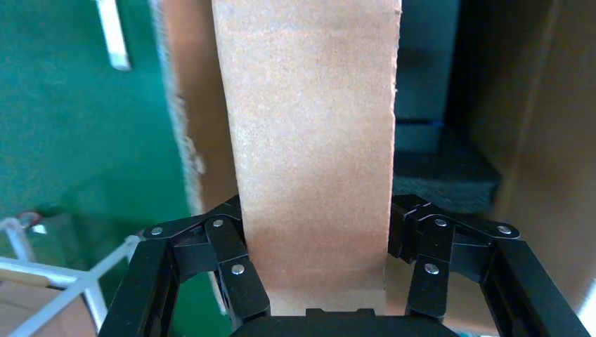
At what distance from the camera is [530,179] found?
0.280 meters

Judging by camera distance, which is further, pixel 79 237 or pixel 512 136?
pixel 79 237

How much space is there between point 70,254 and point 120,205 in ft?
1.583

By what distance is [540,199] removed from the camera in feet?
0.864

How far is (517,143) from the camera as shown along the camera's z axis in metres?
0.303

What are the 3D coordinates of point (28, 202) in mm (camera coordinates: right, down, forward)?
(-1117, 126, 1252)

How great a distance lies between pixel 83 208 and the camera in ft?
3.961

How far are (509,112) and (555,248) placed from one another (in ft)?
0.486

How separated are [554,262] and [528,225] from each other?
42 mm

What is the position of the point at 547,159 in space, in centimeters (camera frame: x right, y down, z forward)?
(21.3, -1.1, 25.9)

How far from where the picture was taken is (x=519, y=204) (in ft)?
0.956

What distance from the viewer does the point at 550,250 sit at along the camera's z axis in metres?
0.246

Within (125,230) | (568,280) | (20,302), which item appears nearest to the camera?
(568,280)

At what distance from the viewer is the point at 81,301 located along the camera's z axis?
0.917 meters

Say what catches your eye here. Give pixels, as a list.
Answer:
- small cardboard box (309, 140)

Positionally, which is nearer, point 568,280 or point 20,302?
point 568,280

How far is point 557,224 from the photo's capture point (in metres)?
0.241
